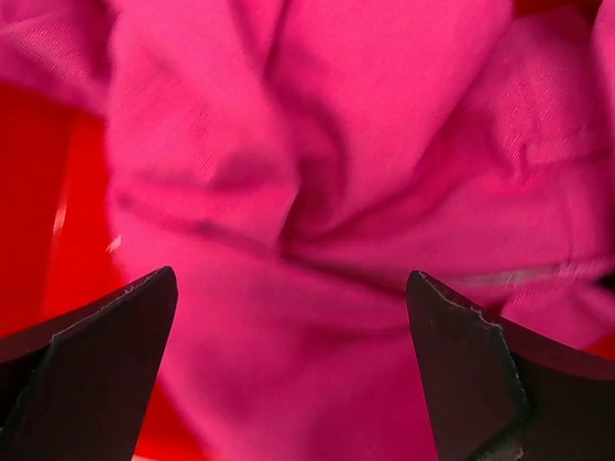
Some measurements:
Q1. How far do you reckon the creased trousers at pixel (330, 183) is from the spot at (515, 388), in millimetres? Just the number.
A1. 151

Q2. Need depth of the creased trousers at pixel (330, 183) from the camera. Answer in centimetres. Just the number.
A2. 21.3

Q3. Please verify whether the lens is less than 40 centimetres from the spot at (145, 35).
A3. Yes

